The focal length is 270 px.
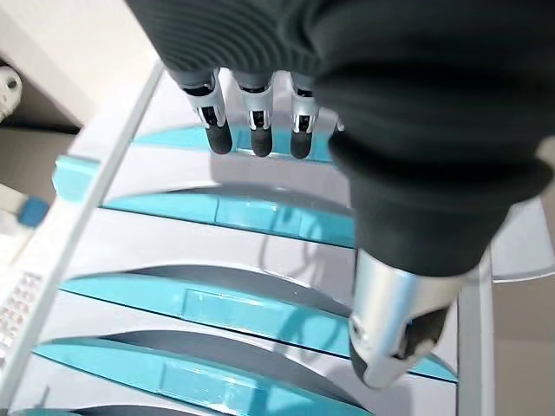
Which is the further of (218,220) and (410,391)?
(218,220)

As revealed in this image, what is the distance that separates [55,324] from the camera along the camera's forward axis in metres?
0.290

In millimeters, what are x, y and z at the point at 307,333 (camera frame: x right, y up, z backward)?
(31, -92, -238)

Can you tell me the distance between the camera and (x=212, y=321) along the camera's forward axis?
0.832 feet

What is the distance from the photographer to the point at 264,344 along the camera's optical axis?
0.241 m

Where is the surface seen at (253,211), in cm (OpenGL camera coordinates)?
(-2.1, 2.0, -29.4)

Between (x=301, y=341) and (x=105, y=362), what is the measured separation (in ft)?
0.619

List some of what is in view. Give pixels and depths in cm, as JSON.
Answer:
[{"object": "blue drawer fronts", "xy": [234, 213], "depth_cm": 29.9}]

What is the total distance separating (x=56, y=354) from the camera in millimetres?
274

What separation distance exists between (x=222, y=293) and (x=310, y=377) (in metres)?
0.109

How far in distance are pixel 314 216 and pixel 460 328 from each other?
15.9 centimetres

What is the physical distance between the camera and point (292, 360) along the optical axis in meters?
0.234

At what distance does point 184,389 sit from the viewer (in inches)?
9.03

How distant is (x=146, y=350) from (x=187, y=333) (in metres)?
0.041

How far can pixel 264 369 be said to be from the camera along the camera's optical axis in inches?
9.23

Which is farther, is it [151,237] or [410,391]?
[151,237]

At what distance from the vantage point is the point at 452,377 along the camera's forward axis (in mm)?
216
